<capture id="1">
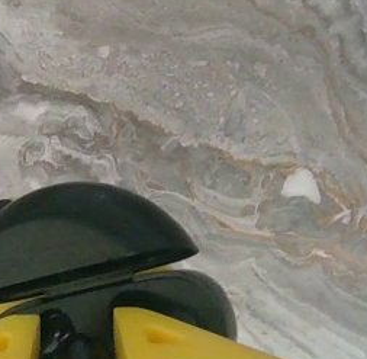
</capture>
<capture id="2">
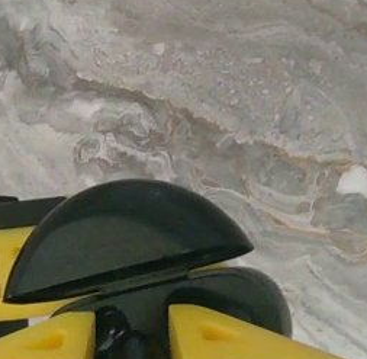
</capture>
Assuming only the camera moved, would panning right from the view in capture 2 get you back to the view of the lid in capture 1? yes
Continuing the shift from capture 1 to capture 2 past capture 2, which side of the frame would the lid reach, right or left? right
